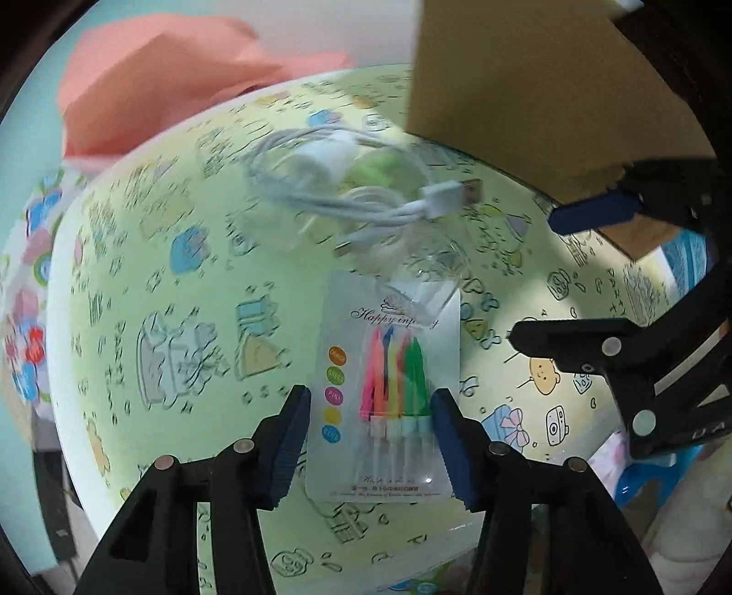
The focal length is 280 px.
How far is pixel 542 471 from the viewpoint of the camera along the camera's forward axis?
6.3cm

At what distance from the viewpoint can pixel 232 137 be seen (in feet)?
0.503

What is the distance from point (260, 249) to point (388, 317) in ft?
0.243

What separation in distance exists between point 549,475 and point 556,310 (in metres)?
0.113

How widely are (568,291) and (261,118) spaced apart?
24.5 cm

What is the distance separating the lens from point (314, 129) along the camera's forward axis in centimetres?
15.6

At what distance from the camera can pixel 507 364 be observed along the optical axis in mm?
135

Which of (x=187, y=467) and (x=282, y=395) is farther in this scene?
(x=282, y=395)

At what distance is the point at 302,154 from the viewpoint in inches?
5.82

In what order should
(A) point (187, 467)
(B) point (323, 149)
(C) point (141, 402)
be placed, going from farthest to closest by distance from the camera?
1. (B) point (323, 149)
2. (C) point (141, 402)
3. (A) point (187, 467)

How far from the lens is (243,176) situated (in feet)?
0.480

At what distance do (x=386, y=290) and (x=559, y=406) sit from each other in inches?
4.91

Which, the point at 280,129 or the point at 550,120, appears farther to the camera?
the point at 280,129

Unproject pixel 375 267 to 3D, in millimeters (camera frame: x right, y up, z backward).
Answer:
(4, 21, -142)

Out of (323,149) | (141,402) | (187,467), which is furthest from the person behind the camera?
(323,149)

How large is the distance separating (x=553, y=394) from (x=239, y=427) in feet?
0.559

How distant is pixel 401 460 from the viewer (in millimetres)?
115

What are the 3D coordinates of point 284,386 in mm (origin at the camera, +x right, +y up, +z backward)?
(-38, -36, -123)

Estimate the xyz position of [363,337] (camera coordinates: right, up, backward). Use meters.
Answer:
(-0.002, -0.013, -0.130)

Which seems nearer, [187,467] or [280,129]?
[187,467]

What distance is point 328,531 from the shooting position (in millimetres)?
109

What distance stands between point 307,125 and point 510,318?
183mm

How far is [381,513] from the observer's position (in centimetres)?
11.4
